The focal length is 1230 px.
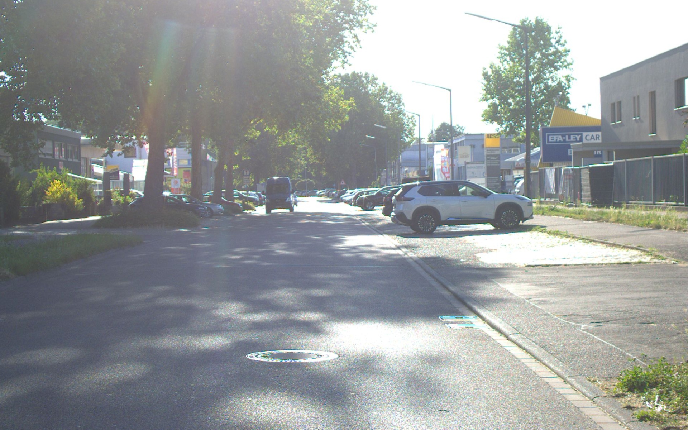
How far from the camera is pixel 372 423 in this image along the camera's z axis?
828 centimetres

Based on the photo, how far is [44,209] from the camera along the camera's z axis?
65.0 m

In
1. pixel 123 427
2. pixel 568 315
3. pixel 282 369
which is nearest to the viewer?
pixel 123 427

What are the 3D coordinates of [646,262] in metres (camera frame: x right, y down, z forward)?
(5.55, 0.93, 22.36)

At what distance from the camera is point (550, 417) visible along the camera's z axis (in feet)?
28.2

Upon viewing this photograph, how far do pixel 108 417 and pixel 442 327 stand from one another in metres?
6.42

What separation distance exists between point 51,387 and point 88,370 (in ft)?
3.14

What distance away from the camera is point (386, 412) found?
8722 mm

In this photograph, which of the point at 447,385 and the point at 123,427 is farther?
the point at 447,385

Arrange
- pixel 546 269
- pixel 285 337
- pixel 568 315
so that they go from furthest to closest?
1. pixel 546 269
2. pixel 568 315
3. pixel 285 337

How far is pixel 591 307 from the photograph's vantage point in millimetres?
15605

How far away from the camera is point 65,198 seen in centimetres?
7200

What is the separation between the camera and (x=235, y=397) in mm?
9246

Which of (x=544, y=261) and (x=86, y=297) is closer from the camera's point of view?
(x=86, y=297)

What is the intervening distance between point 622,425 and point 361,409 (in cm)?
184

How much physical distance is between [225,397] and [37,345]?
4297 millimetres

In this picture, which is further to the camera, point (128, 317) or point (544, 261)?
point (544, 261)

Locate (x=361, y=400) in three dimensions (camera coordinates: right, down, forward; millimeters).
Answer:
(143, 1398, 9117)

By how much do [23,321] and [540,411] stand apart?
29.7 ft

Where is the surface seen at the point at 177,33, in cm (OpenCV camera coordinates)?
(-710, -760, 5293)

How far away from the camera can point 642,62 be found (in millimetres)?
69135

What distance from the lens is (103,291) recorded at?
19.8m

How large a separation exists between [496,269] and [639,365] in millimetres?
12872
